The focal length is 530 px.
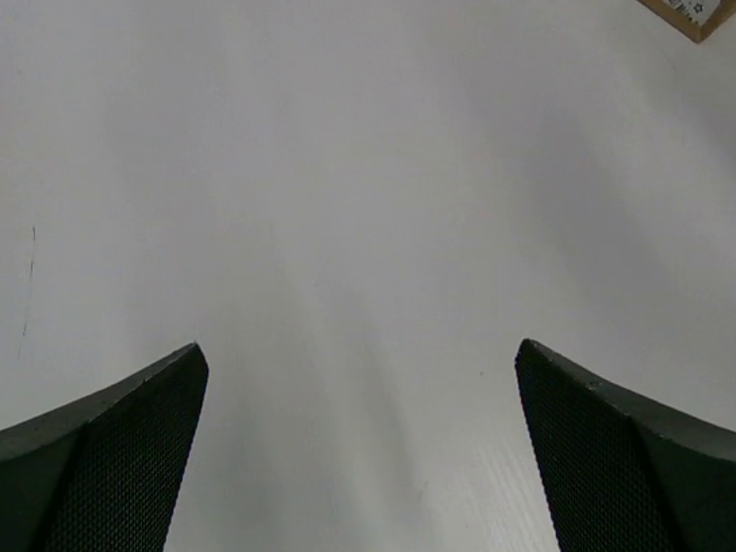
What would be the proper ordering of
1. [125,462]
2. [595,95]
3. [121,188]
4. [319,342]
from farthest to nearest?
1. [595,95]
2. [121,188]
3. [319,342]
4. [125,462]

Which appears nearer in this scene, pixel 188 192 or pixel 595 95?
pixel 188 192

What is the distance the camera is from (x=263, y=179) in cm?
40.8

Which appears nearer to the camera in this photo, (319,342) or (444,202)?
(319,342)

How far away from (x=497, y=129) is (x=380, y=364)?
229 mm

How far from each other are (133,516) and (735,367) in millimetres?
420

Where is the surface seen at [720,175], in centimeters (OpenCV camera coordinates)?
(30.2, -8.6, 45.3)

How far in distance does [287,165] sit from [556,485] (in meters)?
0.343

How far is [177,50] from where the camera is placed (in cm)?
45.4

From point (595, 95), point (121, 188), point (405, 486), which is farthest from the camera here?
point (595, 95)

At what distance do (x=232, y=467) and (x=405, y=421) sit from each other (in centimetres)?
11.3

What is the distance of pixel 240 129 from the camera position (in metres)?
0.425

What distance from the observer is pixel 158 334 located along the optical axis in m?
0.351

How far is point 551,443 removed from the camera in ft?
0.391

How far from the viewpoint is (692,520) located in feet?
0.222

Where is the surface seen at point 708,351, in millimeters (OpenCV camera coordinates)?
(249, 55, 383)

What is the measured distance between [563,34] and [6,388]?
54.2cm

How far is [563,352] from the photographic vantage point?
0.372 metres

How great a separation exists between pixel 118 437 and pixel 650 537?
91mm

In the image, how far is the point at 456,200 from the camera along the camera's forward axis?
16.38 inches

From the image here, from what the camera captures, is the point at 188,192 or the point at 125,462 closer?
the point at 125,462

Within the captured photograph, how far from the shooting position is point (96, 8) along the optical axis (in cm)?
46.6

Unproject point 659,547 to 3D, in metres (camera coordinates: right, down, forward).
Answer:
(0.042, 0.040, 0.075)
